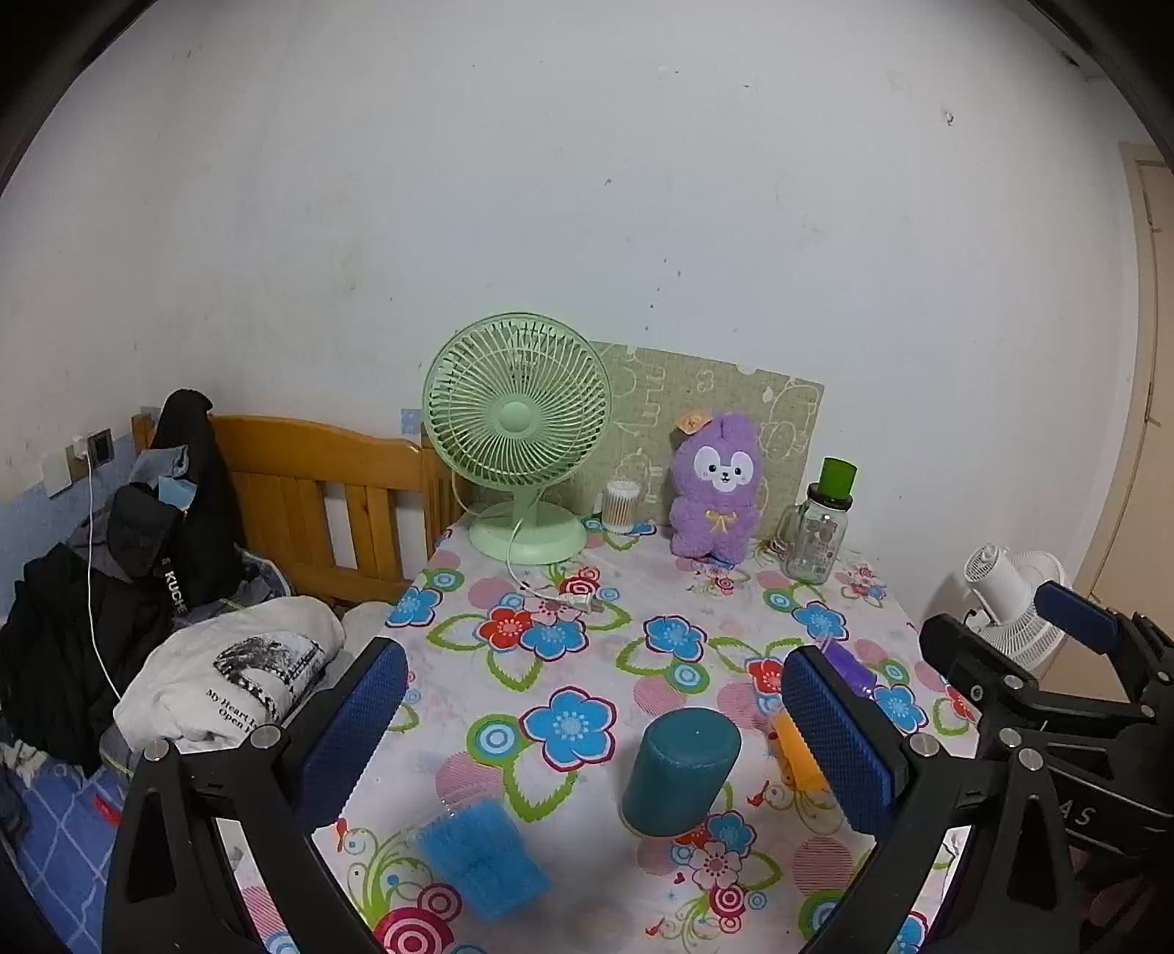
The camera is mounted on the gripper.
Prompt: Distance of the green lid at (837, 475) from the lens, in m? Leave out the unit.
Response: 0.569

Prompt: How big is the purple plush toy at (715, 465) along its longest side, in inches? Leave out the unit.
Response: 8.1

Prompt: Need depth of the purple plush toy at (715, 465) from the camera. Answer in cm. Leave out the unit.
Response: 63.7

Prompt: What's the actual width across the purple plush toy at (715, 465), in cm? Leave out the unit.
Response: 12.2

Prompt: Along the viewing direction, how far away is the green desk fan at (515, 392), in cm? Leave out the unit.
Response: 47.1

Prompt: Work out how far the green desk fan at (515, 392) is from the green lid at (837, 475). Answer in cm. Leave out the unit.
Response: 44.6

